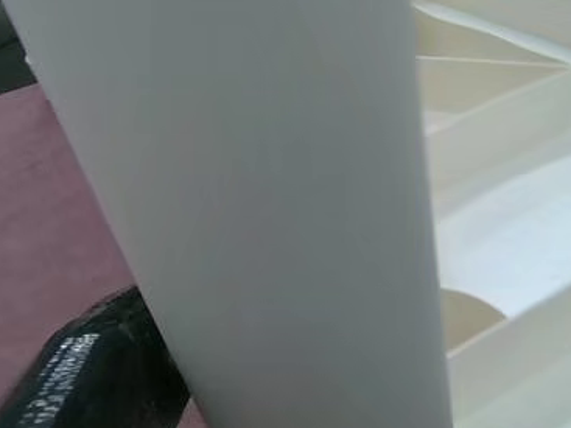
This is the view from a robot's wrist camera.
Q: I'd like the distance from the camera to point (360,164).
A: 64 mm
Q: Can you tell how far point (339,321) is from the camera?
A: 70 mm
Q: What's the depth of point (405,209) in this frame?
A: 69 mm
Q: So how far away from us is point (294,315) in this picture?
A: 69 mm
Q: Can you tell how far point (280,181) is from the camera?
A: 63 mm
Q: Point (185,189) is how far from point (294,315)?
A: 18 mm
Q: Range to point (185,189)?
A: 64 mm
Q: Estimate the camera's range to point (176,198).
A: 65 mm
